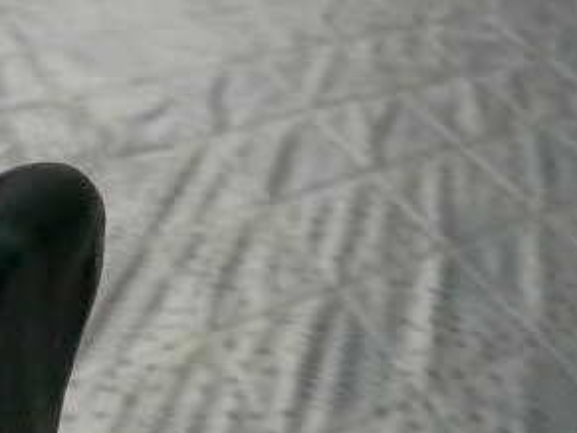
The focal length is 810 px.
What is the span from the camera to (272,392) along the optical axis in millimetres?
507

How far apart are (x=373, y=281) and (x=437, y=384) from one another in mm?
93

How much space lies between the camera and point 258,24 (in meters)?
0.835

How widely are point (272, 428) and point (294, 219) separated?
18.3cm

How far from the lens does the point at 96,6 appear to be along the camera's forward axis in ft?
2.754

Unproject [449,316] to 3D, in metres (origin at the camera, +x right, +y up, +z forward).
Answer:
(0.112, -0.069, 0.563)

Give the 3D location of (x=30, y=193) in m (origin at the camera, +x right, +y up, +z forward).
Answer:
(-0.029, 0.003, 0.090)

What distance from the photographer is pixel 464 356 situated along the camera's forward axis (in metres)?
0.539

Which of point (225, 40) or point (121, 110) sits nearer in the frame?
point (121, 110)

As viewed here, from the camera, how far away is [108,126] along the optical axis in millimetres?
691

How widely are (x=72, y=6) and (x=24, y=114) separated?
0.629 feet

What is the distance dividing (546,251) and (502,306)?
75mm

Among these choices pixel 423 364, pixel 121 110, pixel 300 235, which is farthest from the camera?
pixel 121 110

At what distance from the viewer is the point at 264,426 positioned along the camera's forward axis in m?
0.490

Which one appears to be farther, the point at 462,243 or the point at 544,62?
the point at 544,62

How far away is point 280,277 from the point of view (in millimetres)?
579

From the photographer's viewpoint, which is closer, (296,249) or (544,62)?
(296,249)

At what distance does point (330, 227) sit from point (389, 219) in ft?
0.162

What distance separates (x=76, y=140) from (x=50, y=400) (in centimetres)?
61.2

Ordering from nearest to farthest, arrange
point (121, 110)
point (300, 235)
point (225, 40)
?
point (300, 235)
point (121, 110)
point (225, 40)

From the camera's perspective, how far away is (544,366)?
537mm

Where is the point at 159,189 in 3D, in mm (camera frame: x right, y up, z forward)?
(-101, 21, 637)

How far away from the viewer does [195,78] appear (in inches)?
29.71
